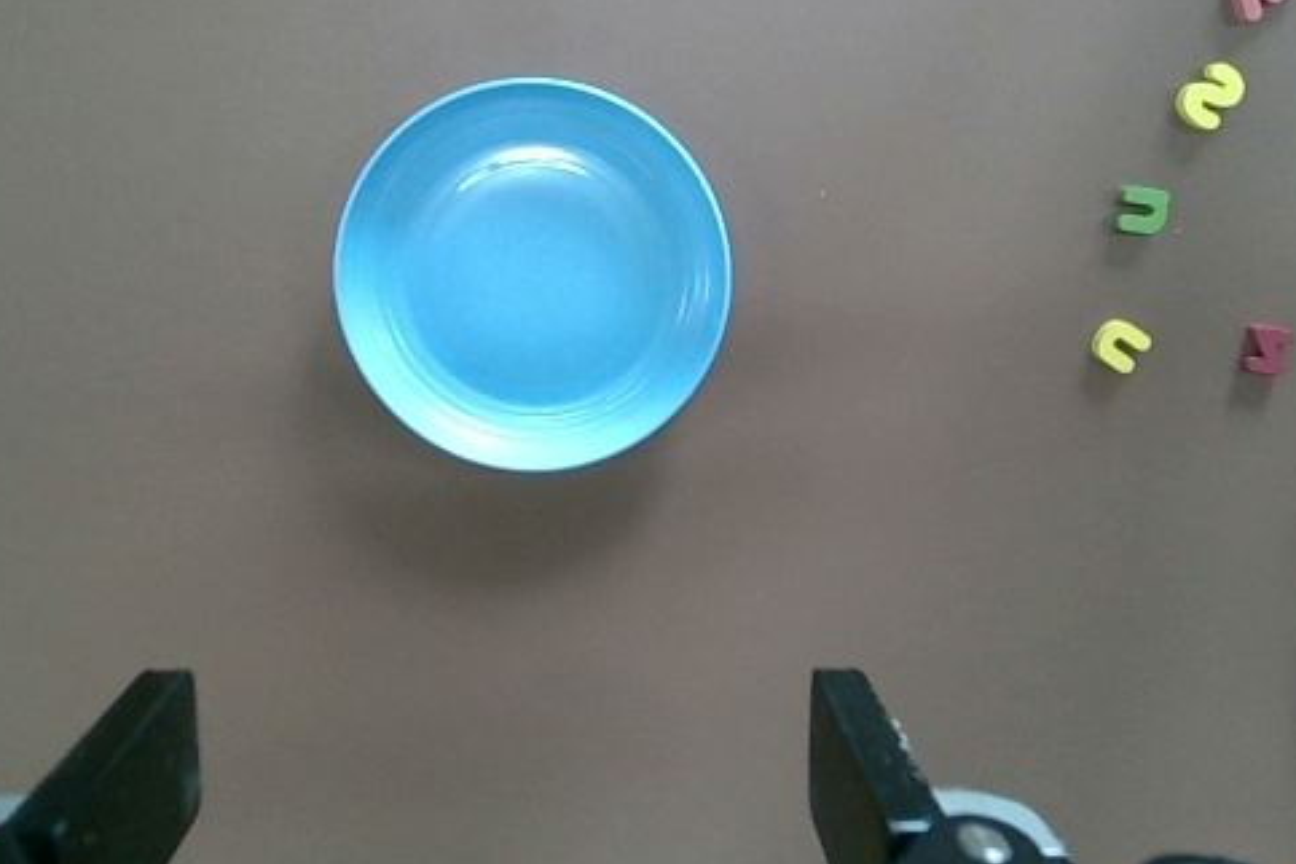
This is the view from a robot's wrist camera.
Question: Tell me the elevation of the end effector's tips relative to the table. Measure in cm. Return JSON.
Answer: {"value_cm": 38}

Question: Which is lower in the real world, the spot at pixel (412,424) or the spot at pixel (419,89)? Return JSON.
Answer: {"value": "spot at pixel (419,89)"}

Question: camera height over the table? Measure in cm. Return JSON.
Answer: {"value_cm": 54}

